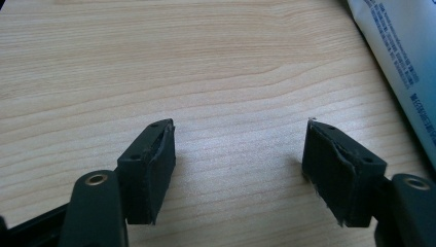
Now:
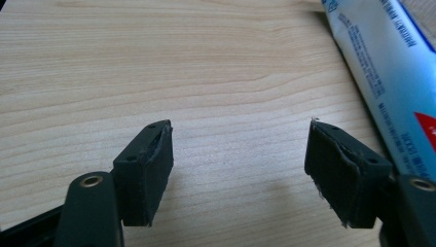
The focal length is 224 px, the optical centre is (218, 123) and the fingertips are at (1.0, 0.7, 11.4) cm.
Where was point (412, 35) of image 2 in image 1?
out of view
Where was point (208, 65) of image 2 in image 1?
[212, 58]
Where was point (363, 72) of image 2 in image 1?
[390, 58]
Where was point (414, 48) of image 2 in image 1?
out of view
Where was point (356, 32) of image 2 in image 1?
[381, 12]
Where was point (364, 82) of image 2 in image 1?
[392, 70]
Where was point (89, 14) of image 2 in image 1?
[87, 11]
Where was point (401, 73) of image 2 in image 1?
out of view
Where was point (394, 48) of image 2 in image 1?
[429, 27]
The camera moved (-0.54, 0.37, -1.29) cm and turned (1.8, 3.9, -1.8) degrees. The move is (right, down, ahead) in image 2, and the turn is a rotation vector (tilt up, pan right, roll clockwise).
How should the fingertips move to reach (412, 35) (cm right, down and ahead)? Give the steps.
Match in image 1: out of view, so can't triangulate
Estimated depth ≈ 12.3 cm
Right of the camera ≈ 10.8 cm
Down from the camera ≈ -4.9 cm
From the fingertips = (right, down, depth) − fingertips = (10.8, -4.9, 12.3) − (1.0, 0.7, 11.4) = (9.8, -5.6, 0.9) cm
If I closed now, would that point be between the fingertips? no
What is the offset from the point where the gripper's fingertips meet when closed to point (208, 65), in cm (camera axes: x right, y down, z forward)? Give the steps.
Match in image 1: (212, 58)
Lens distortion: small
Without the rotation = (212, 58) rotated by (-1.8, -3.9, 1.8) degrees = (199, 65)
Disparity in x = 199 − 208 = -9 px, too small to triangulate
Estimated depth ≈ 15.6 cm
Right of the camera = (x − centre x) × depth ÷ focal length = (208 − 218) × 15.6 ÷ 224 = -0.7 cm
Down from the camera = (y − centre y) × depth ÷ focal length = (65 − 123) × 15.6 ÷ 224 = -4.0 cm
From the fingertips = (right, down, depth) − fingertips = (-0.7, -4.0, 15.6) − (1.0, 0.7, 11.4) = (-1.7, -4.7, 4.2) cm
If I closed now, would that point be between the fingertips? no
